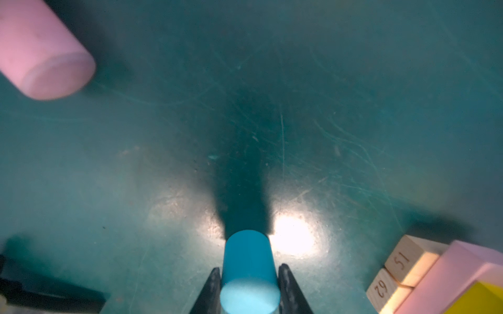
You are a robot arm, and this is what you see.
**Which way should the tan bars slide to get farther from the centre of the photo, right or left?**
right

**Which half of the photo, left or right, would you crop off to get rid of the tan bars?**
right

